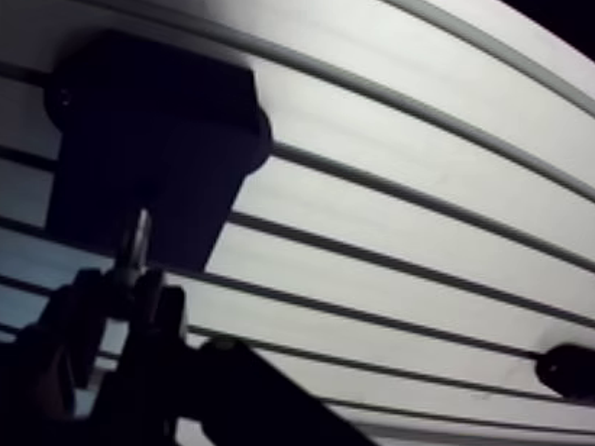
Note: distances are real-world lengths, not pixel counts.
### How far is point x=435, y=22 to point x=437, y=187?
roughly 9.8 centimetres

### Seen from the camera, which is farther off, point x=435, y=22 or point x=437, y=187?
point x=437, y=187

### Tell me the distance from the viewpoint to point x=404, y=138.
roughly 29.9 centimetres

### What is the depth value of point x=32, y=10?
roughly 23.0 centimetres

